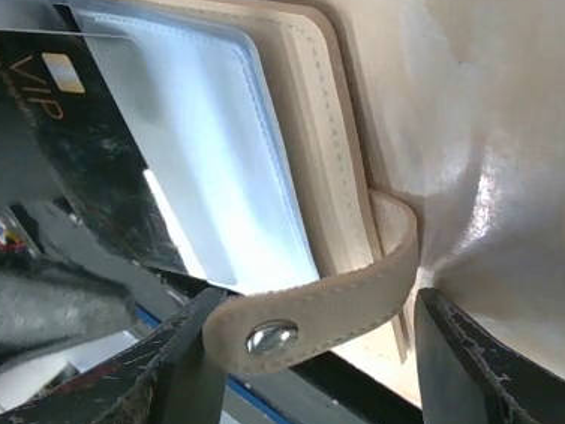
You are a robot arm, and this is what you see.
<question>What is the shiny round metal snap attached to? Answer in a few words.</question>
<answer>The end of the beige strap</answer>
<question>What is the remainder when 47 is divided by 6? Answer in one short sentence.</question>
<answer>The remainder is 5.</answer>
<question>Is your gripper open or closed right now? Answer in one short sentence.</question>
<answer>My gripper is open, with its fingers apart.</answer>
<question>Which is closer to where the photo was taken from, the strap at (x=310, y=318) or the black card at (x=78, y=146)?</question>
<answer>The strap</answer>
<question>What's the depth of pixel (x=316, y=33) in this frame?</question>
<answer>Roughly 109 mm</answer>
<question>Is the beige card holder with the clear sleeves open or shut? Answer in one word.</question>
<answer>Open</answer>
